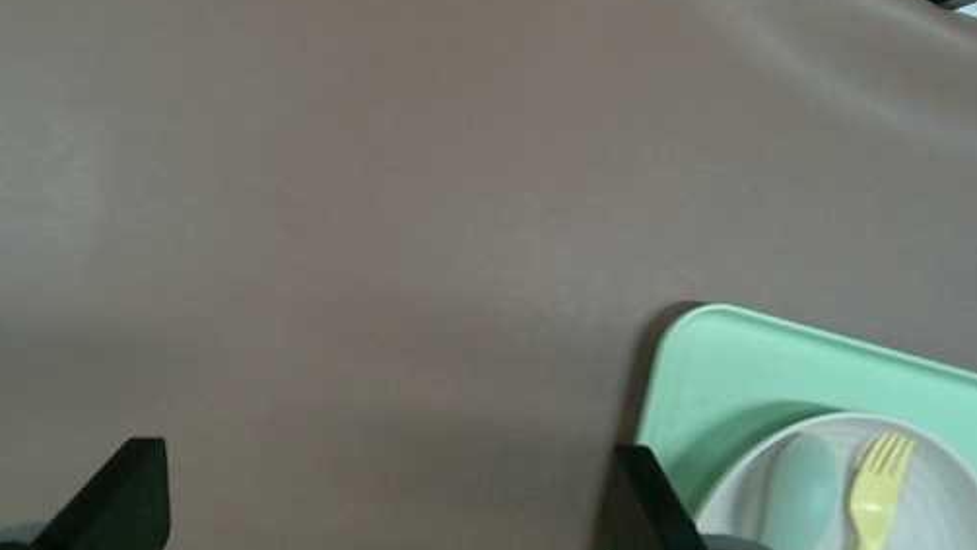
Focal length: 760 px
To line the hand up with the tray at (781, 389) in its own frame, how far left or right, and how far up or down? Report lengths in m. Shift 0.194 m to the right and 0.060 m down.
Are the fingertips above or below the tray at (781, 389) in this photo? In the photo, the fingertips are below the tray at (781, 389).
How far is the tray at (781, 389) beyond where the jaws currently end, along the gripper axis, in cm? 23.3 cm.
